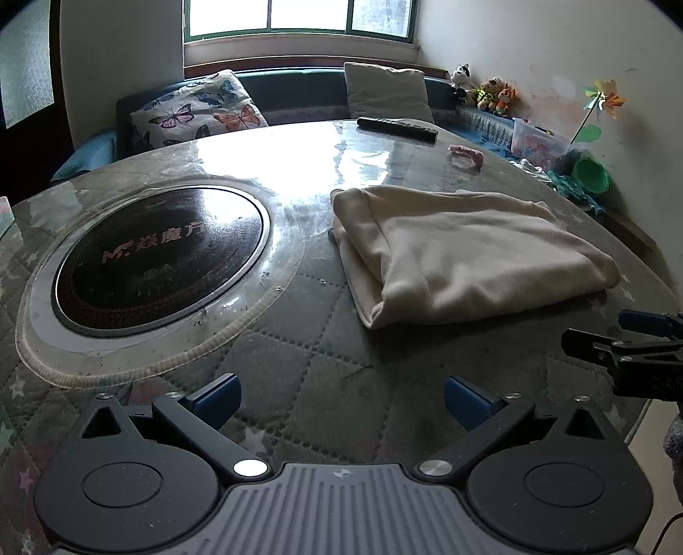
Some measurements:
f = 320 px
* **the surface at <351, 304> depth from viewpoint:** 0.223 m
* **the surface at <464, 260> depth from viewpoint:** 0.234 m
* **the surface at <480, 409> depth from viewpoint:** 0.102 m
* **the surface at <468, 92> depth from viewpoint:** 1.918 m
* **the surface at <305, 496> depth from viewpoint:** 0.053 m
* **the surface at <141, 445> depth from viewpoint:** 0.061 m
